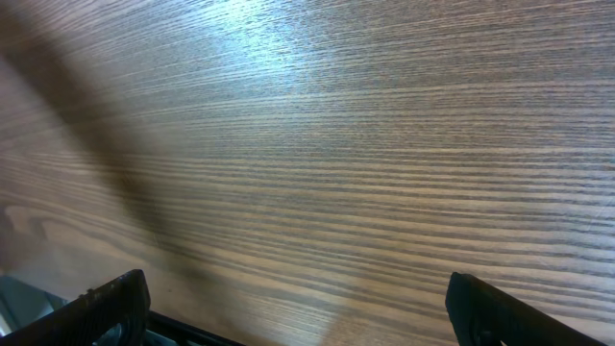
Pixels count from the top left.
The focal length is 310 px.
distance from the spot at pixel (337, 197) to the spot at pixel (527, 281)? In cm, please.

12.5 cm.

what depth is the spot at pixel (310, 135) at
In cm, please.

21.5 cm.

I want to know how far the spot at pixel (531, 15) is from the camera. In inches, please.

5.5 in.

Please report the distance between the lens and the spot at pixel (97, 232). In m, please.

0.417 m.

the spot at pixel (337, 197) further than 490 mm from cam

Nope.

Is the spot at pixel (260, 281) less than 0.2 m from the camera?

Nope.

